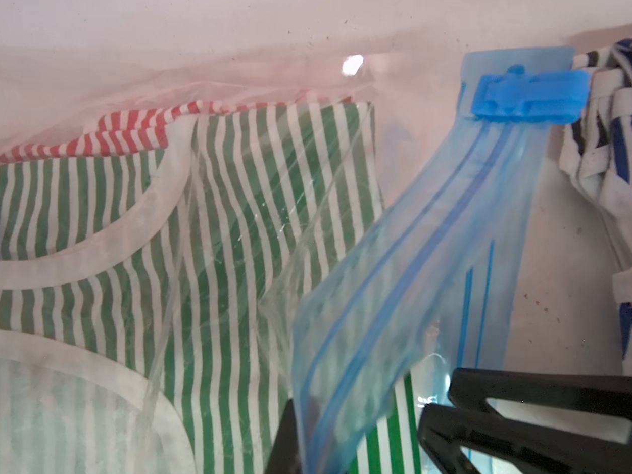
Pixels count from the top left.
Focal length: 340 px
Tell me if the point at x=131, y=327 is farther away than the point at x=235, y=52. Answer in JSON.
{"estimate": false}
How far is the point at x=131, y=120 located from the point at x=473, y=431 (cm)? Answer in JSON.
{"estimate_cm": 21.9}
Give me the direct distance from the point at x=432, y=372 to the point at x=131, y=327. (in cm) Answer in JSON.
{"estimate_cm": 15.4}
Give me the depth of the point at x=131, y=120. (in cm) Answer in JSON.
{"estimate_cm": 19.1}
What is the direct line distance between the point at x=184, y=372 and the point at x=572, y=275 (cm)? Answer in JSON.
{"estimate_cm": 20.3}
I'm checking: the point at x=572, y=275 further than 10 cm from the camera? Answer in JSON.
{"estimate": true}
Camera-wise, the point at x=473, y=431 or the point at x=184, y=372, which is closer? Answer in JSON.
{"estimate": "point at x=473, y=431"}
